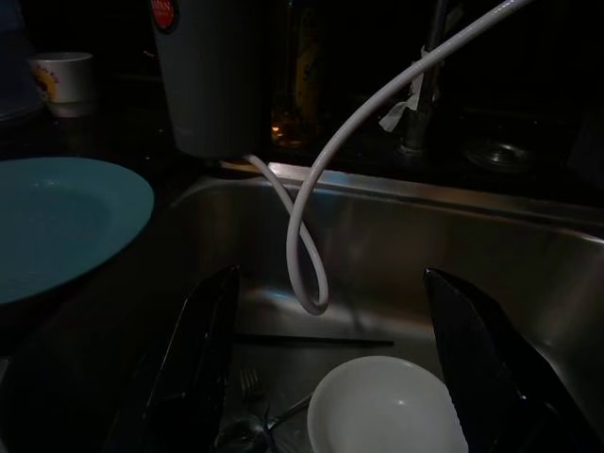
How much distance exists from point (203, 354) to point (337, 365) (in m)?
0.41

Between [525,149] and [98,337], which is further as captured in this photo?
[525,149]

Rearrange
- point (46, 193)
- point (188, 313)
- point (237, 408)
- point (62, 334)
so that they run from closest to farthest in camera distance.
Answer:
point (188, 313), point (62, 334), point (46, 193), point (237, 408)

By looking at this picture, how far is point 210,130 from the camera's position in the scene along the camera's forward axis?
0.42 metres

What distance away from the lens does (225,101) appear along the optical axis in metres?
0.40

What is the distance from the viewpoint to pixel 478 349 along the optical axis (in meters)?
0.08

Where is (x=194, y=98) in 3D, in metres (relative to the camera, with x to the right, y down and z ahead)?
(-0.114, -0.128, 0.399)

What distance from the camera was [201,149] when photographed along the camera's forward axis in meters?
0.43

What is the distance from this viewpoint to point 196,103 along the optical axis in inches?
15.81

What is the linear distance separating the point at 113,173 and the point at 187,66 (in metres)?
0.13

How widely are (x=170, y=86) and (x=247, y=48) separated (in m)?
0.10

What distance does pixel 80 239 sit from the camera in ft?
0.95

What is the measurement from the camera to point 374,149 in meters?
0.46

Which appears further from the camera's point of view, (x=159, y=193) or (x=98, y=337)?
(x=159, y=193)

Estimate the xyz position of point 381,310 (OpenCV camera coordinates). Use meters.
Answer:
(0.101, 0.116, 0.483)

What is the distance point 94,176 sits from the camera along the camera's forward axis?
1.172 feet

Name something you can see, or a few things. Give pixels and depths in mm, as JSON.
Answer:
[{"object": "fork", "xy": [247, 385], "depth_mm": 426}, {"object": "white bowl", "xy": [388, 409], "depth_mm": 395}]

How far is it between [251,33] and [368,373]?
14.98 inches
